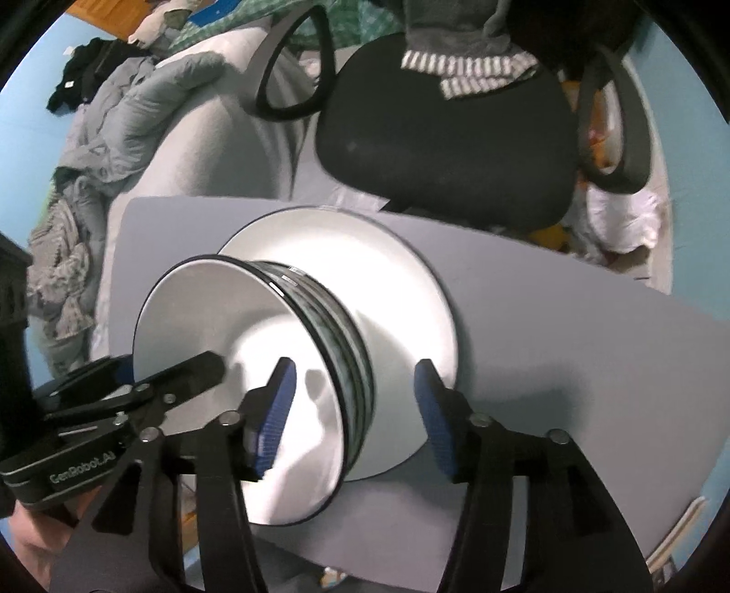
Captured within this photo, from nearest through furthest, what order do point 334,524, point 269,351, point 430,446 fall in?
point 269,351, point 430,446, point 334,524

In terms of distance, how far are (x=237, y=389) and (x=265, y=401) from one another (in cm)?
6.6

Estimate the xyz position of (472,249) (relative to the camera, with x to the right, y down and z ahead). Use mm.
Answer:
(79, -31, 173)

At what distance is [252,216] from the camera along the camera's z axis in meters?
0.219

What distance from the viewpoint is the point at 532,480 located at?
60 millimetres

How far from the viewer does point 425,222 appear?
182mm

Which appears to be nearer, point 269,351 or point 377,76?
point 269,351

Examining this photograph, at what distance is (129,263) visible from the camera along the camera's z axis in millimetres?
281

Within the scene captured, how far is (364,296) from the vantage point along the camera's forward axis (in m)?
0.160

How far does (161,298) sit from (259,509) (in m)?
0.098

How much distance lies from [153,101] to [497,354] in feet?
3.000

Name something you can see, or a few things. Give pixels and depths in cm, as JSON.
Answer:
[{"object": "bed", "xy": [221, 133], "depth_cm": 63.7}, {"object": "black office chair", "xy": [447, 137], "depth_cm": 38.1}, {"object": "plate", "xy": [411, 283], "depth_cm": 14.8}, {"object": "striped grey garment", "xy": [471, 67], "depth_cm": 33.9}]

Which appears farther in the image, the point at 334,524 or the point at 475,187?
the point at 475,187

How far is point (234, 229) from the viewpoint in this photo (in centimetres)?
22.5

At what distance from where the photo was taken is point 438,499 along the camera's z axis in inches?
7.15

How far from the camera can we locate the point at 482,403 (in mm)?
173

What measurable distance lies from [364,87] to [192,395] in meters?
0.534

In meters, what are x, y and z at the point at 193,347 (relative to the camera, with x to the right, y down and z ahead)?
(-0.084, 0.027, 0.128)
